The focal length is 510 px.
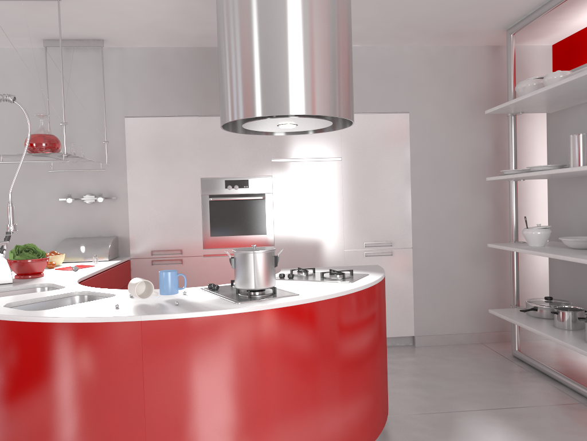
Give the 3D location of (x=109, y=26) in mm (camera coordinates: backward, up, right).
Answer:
(-3693, 1405, -1339)

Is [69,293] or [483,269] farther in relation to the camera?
[483,269]

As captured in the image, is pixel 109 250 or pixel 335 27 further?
pixel 109 250

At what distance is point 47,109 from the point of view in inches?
163

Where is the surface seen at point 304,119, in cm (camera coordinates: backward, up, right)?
(-232, 46, 5)

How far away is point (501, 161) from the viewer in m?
4.47

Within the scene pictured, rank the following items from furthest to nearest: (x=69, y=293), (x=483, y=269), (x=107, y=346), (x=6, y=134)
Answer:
(x=483, y=269) → (x=6, y=134) → (x=69, y=293) → (x=107, y=346)

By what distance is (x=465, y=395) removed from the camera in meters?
3.30

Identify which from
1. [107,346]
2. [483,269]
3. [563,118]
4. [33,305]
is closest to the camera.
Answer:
[107,346]

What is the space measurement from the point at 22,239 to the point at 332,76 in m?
3.16

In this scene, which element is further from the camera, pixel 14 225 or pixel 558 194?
pixel 558 194

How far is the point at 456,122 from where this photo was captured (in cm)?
442

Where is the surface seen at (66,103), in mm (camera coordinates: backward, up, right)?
(-4145, 951, -1849)

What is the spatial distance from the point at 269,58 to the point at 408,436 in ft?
6.82

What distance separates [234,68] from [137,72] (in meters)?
2.28

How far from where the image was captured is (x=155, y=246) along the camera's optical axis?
4237 mm

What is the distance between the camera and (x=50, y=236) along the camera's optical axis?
4161 mm

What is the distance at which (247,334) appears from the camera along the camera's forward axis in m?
1.98

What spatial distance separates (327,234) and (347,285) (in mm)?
1953

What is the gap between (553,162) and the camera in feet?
13.2

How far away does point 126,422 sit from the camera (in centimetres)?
189

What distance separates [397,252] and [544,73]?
2048mm

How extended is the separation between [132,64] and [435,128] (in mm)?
2611
